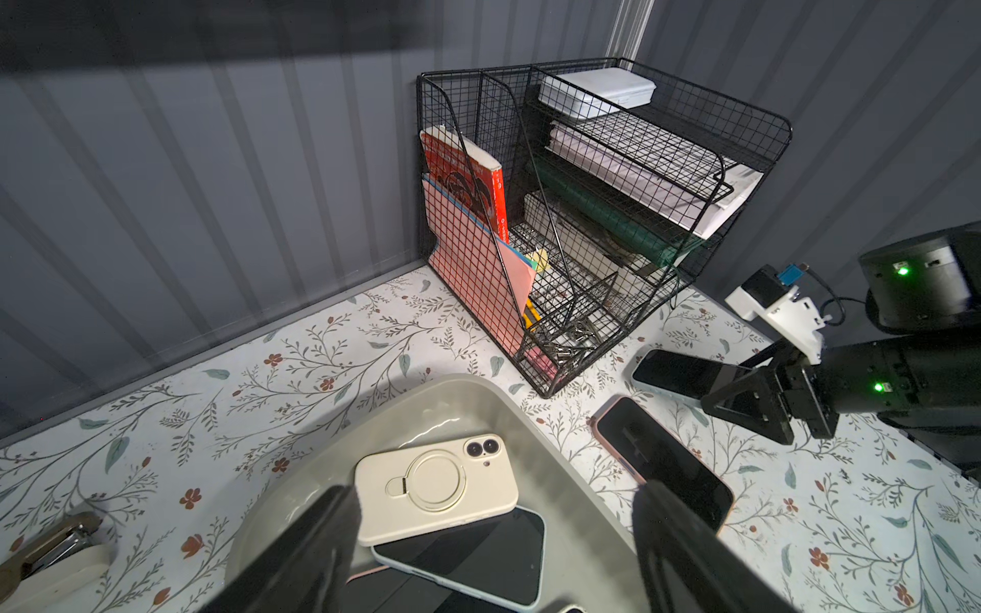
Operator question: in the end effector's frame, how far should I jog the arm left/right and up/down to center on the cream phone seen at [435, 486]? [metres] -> Left by 0.052 meters, then down by 0.202 meters
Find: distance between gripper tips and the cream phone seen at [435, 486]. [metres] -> Approx. 0.262 meters
